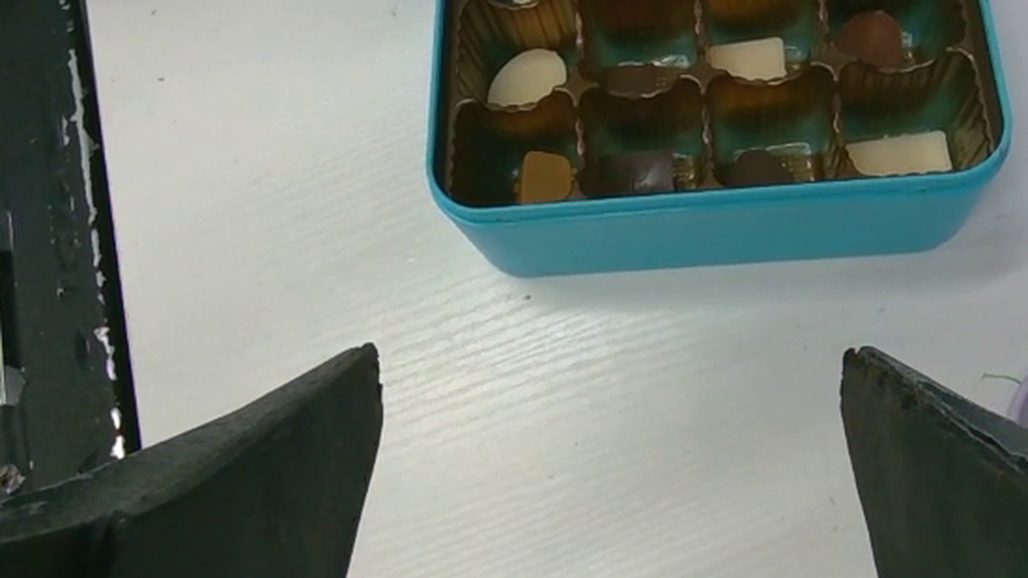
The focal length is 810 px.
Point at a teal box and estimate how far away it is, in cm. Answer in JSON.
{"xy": [677, 161], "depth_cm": 29.4}
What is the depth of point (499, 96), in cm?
30.6
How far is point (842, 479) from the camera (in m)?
0.267
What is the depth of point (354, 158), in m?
0.336
